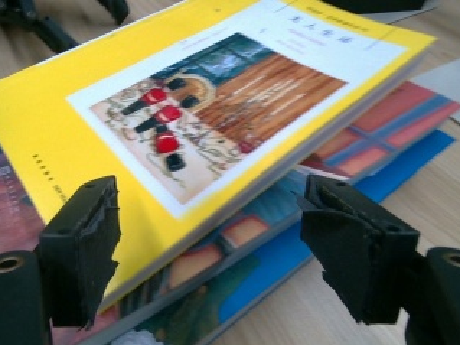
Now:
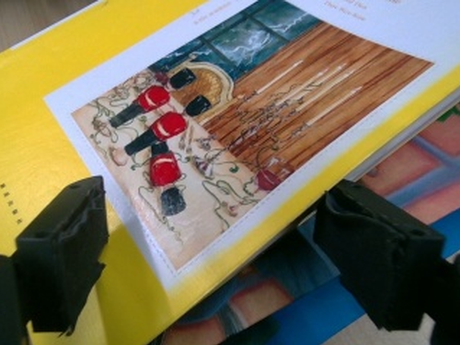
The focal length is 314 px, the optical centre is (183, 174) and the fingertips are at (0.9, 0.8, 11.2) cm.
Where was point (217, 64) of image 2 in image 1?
[202, 75]
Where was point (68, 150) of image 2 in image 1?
[87, 132]
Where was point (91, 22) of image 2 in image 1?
[102, 48]
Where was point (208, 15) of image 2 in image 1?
[193, 44]
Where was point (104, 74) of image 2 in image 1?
[114, 81]
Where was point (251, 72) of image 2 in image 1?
[228, 81]
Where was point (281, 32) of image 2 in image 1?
[247, 57]
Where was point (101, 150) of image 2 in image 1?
[115, 131]
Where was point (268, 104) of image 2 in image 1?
[242, 101]
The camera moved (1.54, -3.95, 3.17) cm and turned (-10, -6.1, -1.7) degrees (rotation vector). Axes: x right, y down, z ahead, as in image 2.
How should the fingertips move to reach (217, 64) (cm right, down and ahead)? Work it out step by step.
Same point in image 1: (202, 75)
Lens distortion: small
With the camera's turn undone = (202, 75) rotated by (10, 6.1, 1.7) degrees = (243, 10)
Shift in y = 10 - 64 = -54 px
Pixels from centre = 10 - 174 = -164 px
Depth = (focal length * move down - pixels from centre * move ahead) / shift = (314 * (-3.95) - (-164) * 3.17) / (-54) = (-1240.3 - (-519.88)) / (-54) = -720.42 / (-54) = 13.3 cm
Right of the camera = (x - centre x) * depth / focal length = (217 - 183) * 13.3 / 314 = 1.4 cm
Down from the camera = (y - centre y) * depth / focal length = (64 - 174) * 13.3 / 314 = -4.7 cm
From the fingertips = (right, down, depth) - fingertips = (1.4, -4.7, 13.3) - (0.9, 0.8, 11.2) = (0.5, -5.5, 2.1) cm
Between the fingers? no
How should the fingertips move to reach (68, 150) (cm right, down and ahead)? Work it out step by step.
Same point in image 1: (87, 132)
Lens distortion: small
With the camera's turn undone = (87, 132) rotated by (10, 6.1, 1.7) degrees = (122, 74)
Shift in y = 74 - 150 = -76 px
Pixels from centre = 74 - 174 = -100 px
Depth = (focal length * move down - pixels from centre * move ahead) / shift = (314 * (-3.95) - (-100) * 3.17) / (-76) = (-1240.3 - (-317)) / (-76) = -923.3 / (-76) = 12.1 cm
Right of the camera = (x - centre x) * depth / focal length = (68 - 183) * 12.1 / 314 = -4.4 cm
Down from the camera = (y - centre y) * depth / focal length = (150 - 174) * 12.1 / 314 = -0.9 cm
From the fingertips = (right, down, depth) - fingertips = (-4.4, -0.9, 12.1) - (0.9, 0.8, 11.2) = (-5.3, -1.7, 0.9) cm
Between the fingers? no
